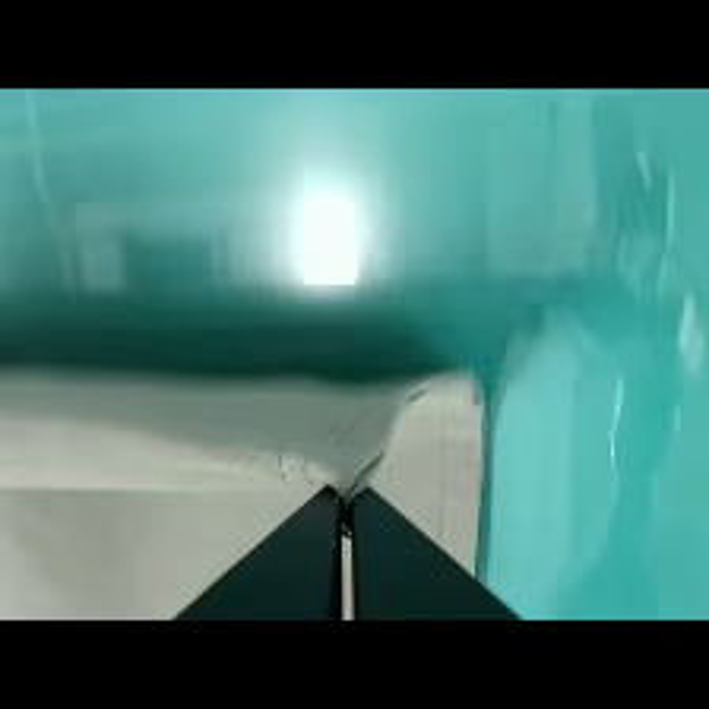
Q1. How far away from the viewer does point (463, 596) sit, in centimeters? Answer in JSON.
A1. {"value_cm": 11.3}

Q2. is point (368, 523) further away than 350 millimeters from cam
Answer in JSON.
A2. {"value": false}

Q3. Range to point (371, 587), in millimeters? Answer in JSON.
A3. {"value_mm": 131}

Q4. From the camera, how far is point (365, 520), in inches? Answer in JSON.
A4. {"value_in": 5.6}

